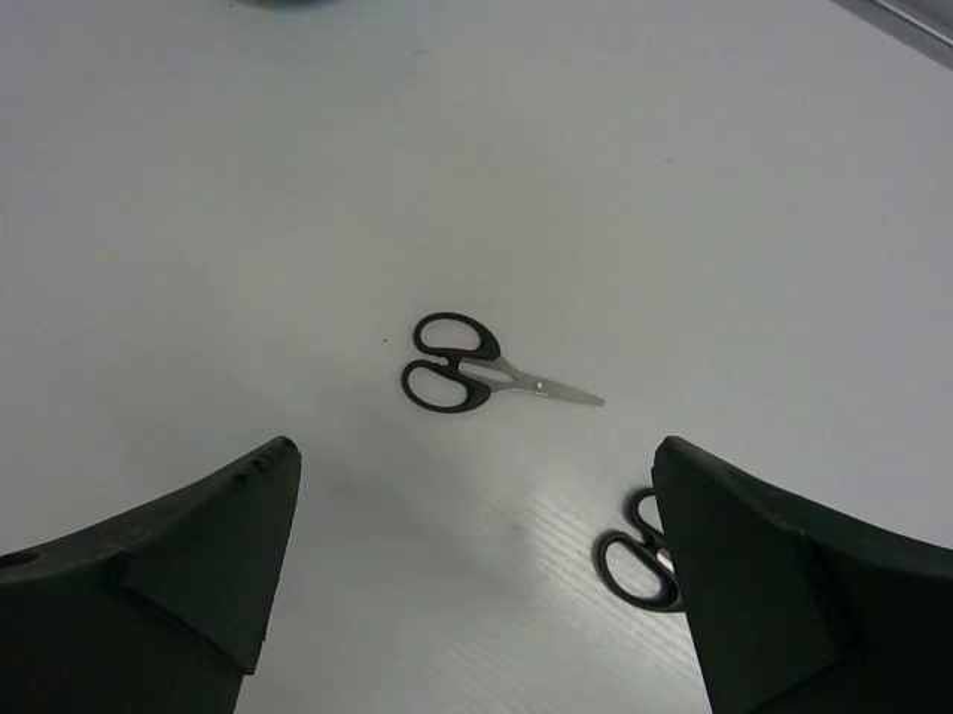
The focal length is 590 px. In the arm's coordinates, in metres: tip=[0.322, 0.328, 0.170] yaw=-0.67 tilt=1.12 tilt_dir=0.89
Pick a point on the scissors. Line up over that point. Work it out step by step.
Scissors: pixel (481, 387)
Going straight down, the gripper lands at: (471, 492)
Gap right in the image ~ 0.005 m
Gap up in the image ~ 0.059 m
Image right, in the arm's axes = (cos(yaw), sin(yaw)) = (cos(-0.67), sin(-0.67)) = (0.784, -0.621)
Image up, in the arm's axes = (-sin(yaw), cos(yaw)) = (0.621, 0.784)
Move = gap right * image right + gap up * image up = 0.005 * (0.784, -0.621) + 0.059 * (0.621, 0.784) = (0.041, 0.043) m
Goal = tip + move = (0.322, 0.328) + (0.041, 0.043) = (0.363, 0.371) m
Length of the move = sqrt(0.041**2 + 0.043**2) = 0.059 m
Lined up before moving (within 0.02 m)? 0.059 >= 0.02, so no
